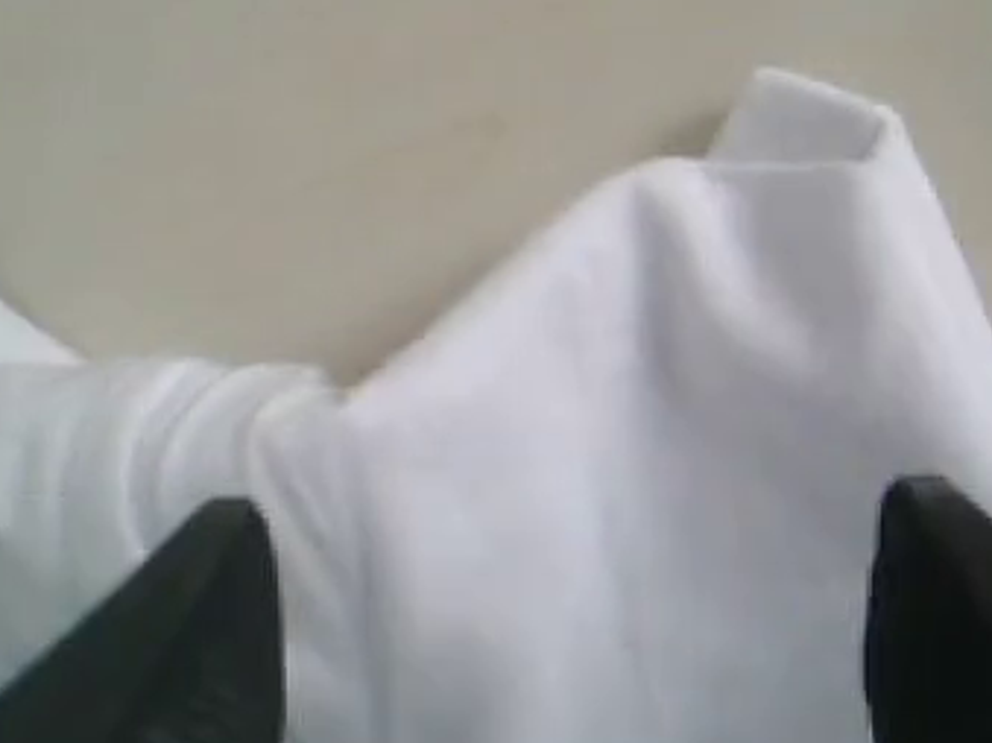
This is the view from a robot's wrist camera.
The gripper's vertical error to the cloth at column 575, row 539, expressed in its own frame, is 3 cm down.
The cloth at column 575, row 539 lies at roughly 18 cm from the camera.
